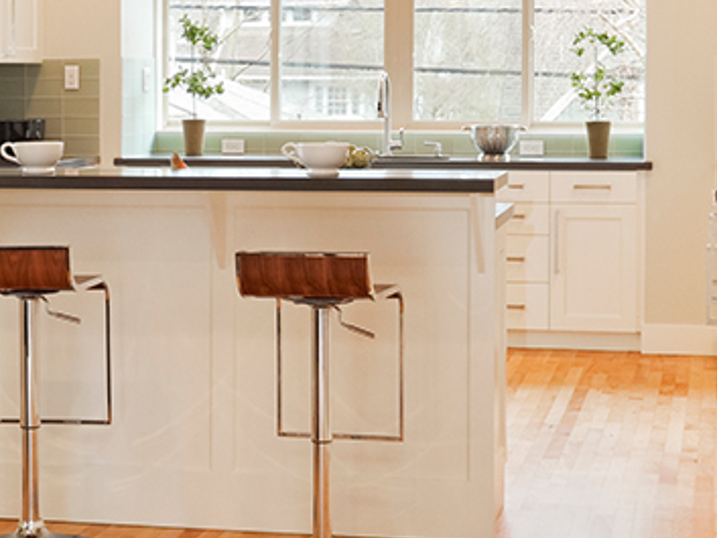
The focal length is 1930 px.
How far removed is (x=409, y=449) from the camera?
490cm

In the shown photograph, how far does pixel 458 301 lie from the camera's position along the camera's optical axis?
4825 millimetres

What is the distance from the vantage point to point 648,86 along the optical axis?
8.37 metres

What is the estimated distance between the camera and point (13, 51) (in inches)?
319

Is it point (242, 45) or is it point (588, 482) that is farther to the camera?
point (242, 45)

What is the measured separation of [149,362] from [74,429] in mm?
284

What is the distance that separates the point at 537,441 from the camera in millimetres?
6388

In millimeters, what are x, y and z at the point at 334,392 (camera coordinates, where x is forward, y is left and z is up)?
(4898, 66, -313)

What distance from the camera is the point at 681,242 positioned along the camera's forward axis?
27.7ft

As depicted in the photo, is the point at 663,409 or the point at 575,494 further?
the point at 663,409

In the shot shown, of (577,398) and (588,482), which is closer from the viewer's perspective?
(588,482)

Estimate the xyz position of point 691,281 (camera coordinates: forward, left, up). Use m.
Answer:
(8.48, -1.41, -0.05)

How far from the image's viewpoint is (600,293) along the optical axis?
860 centimetres

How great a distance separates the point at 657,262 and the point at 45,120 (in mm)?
2757

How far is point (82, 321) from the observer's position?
500 centimetres

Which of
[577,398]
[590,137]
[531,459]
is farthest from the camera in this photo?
[590,137]

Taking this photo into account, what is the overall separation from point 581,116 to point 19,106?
2661 millimetres

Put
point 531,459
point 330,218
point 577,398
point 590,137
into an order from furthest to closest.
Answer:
point 590,137, point 577,398, point 531,459, point 330,218

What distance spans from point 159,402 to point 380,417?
1.92 feet

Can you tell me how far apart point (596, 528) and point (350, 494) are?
0.66 meters

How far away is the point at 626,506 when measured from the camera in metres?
5.39

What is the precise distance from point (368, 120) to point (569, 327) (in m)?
1.54

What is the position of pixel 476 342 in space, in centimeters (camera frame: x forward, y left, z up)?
(483, -28, -18)
